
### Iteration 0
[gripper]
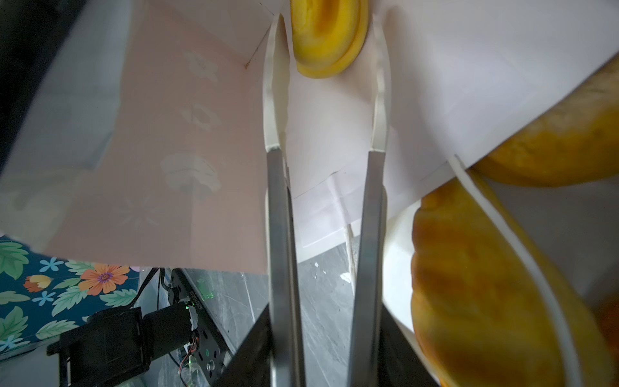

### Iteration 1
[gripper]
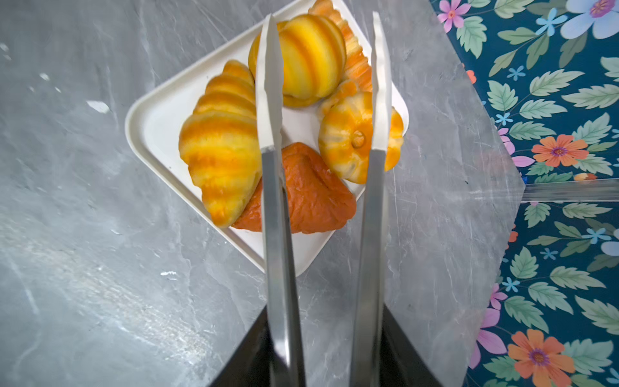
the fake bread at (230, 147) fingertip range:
5.0in
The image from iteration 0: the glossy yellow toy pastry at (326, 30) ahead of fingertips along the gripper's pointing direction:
3.8in
